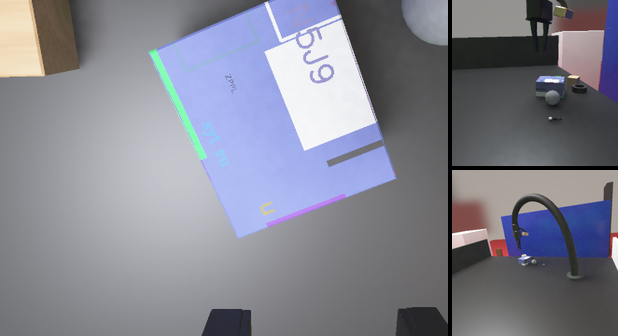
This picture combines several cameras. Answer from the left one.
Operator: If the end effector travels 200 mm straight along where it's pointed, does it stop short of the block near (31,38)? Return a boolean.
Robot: False
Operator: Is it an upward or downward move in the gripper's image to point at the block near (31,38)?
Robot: Up
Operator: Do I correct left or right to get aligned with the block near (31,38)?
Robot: Left
